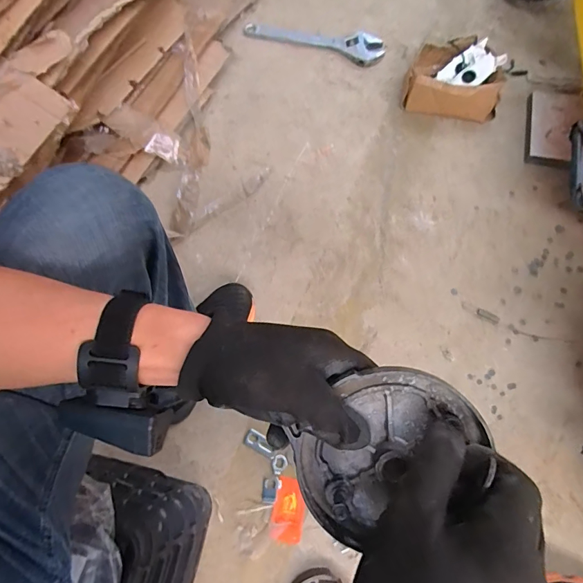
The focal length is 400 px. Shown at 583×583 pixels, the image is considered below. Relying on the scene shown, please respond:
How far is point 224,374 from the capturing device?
23.2 centimetres

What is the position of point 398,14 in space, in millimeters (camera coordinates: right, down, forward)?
(270, -704, 1014)

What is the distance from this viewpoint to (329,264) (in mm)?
787

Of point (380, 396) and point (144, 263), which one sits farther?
point (144, 263)

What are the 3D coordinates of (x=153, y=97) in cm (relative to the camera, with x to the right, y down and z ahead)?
(-30.7, -43.3, 89.2)

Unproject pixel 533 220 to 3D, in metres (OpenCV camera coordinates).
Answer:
(0.496, -0.144, 0.816)

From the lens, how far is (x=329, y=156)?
0.877 m

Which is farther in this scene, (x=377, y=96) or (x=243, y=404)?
(x=377, y=96)

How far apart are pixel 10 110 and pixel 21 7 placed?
6.48 inches

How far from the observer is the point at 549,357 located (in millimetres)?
730

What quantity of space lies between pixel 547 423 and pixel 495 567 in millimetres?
619

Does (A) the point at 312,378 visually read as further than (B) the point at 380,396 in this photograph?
No

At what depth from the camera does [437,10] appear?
0.997 m

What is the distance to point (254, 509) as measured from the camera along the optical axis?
0.650 metres

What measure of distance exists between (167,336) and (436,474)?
0.561 ft

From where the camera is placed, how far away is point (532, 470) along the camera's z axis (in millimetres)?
651

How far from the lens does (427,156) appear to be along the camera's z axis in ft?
2.877

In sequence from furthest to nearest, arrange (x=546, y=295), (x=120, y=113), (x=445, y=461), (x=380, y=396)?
1. (x=120, y=113)
2. (x=546, y=295)
3. (x=380, y=396)
4. (x=445, y=461)

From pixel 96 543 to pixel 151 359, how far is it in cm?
36.2

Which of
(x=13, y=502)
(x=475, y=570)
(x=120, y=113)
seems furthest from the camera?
(x=120, y=113)

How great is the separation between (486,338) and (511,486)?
57.4 centimetres

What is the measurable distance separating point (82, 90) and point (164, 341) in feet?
2.382

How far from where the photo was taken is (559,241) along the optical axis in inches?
31.52
